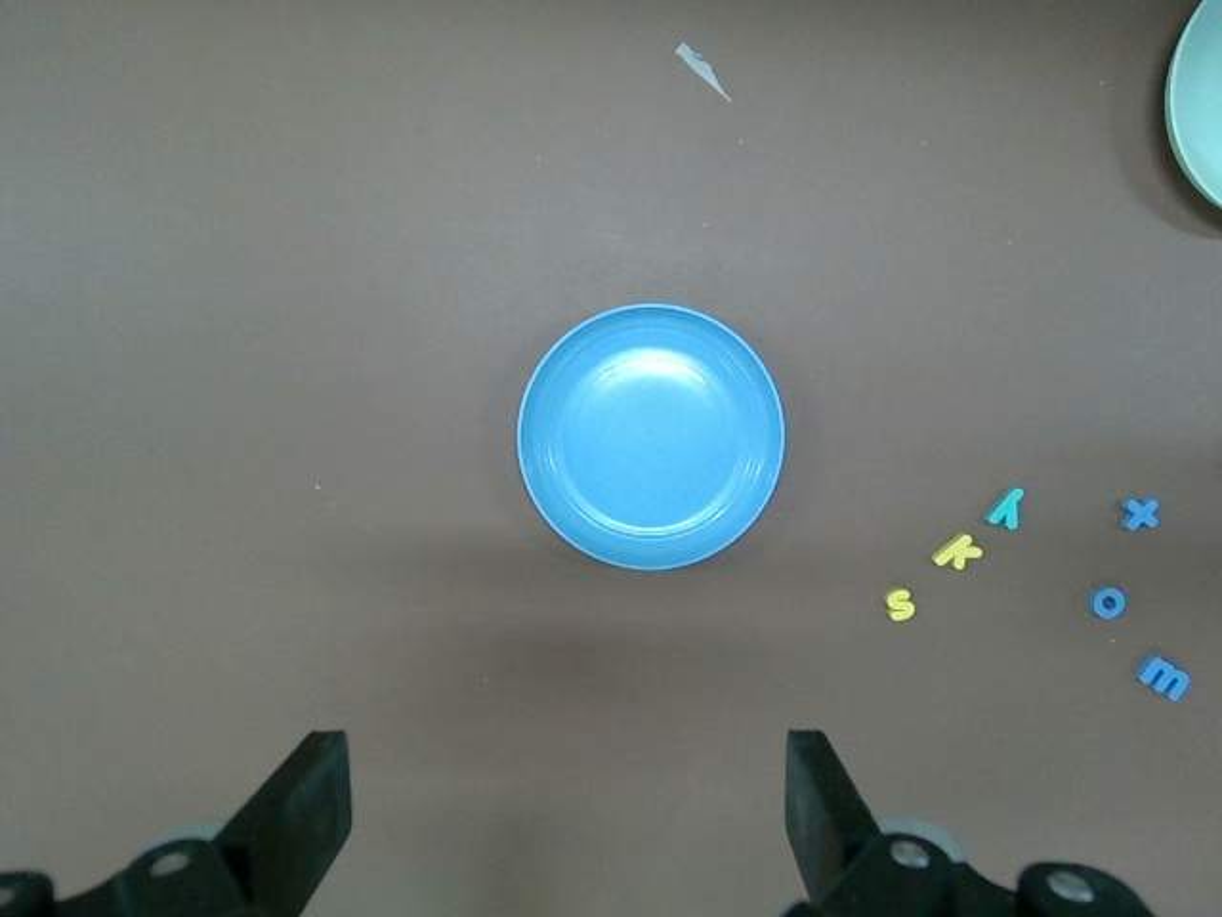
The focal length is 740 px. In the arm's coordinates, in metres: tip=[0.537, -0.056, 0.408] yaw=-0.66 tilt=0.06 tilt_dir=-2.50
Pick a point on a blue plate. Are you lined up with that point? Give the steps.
Blue plate: pixel (652, 421)
Going straight down, the gripper lands at: (611, 472)
Error right in the image ~ 0.031 m
Error up in the image ~ 0.039 m
Image right, in the arm's axes = (cos(yaw), sin(yaw)) = (cos(-0.66), sin(-0.66)) = (0.790, -0.613)
Image up, in the arm's axes = (-sin(yaw), cos(yaw)) = (0.613, 0.790)
Move = error right * image right + error up * image up = 0.031 * (0.790, -0.613) + 0.039 * (0.613, 0.790) = (0.048, 0.012) m
New position = tip + move = (0.537, -0.056) + (0.048, 0.012) = (0.585, -0.044) m
Length of the move = sqrt(0.048**2 + 0.012**2) = 0.049 m
Lined up (within 0.02 m)? 0.049 >= 0.02, so no
